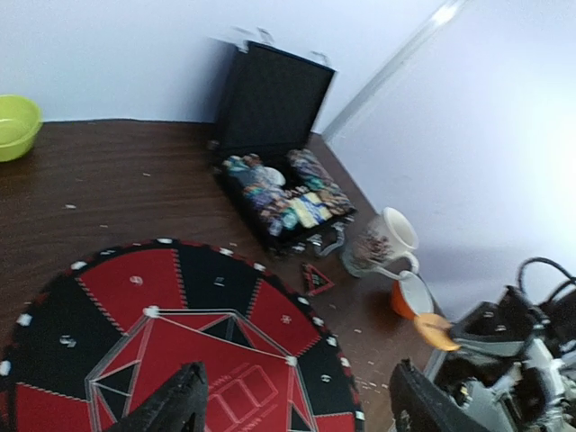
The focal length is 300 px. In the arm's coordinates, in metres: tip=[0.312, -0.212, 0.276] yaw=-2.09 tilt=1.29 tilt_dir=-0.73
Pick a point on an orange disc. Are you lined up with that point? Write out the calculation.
Orange disc: pixel (433, 326)
Spot straight below the gripper: (154, 420)
Error right in the image ≈ 0.173 m
Error up in the image ≈ 0.080 m
Image right, in the arm's axes = (cos(yaw), sin(yaw)) = (cos(-2.09), sin(-2.09)) = (-0.496, -0.868)
Image up, in the arm's axes = (-sin(yaw), cos(yaw)) = (0.868, -0.496)
Move = error right · image right + error up · image up = 0.173 · (-0.496, -0.868) + 0.080 · (0.868, -0.496) = (-0.016, -0.190) m
Target = tip + move = (0.312, -0.212) + (-0.016, -0.190) = (0.296, -0.402) m
Length of the move = √((-0.016)² + (-0.190)²) = 0.191 m
Lined up (within 0.02 m)? 0.191 ≥ 0.02, so no
